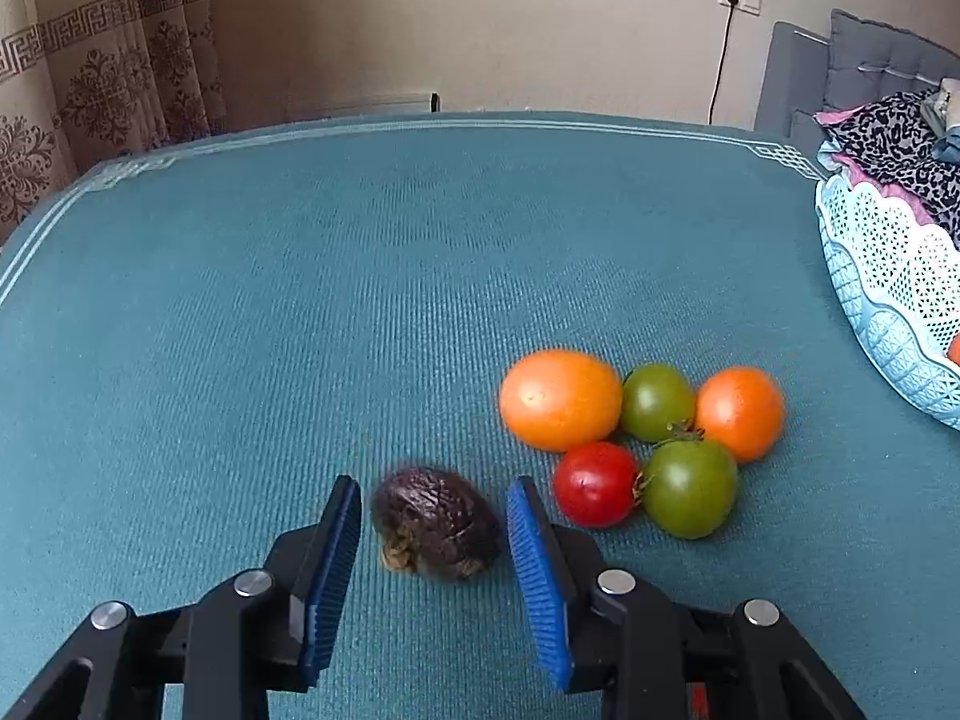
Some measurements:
The small orange fruit at x=562, y=397 less wide than 1 in?
Answer:
No
How far away from the viewer does the red tomato at x=593, y=484 sit?
Answer:
The camera is separated from the red tomato at x=593, y=484 by 5.7 in.
Looking at this photo, is the large green tomato at x=691, y=477 or the small orange fruit at x=562, y=397 farther from where the picture was taken?
Answer:
Of the large green tomato at x=691, y=477 and the small orange fruit at x=562, y=397, the one with the larger depth is the small orange fruit.
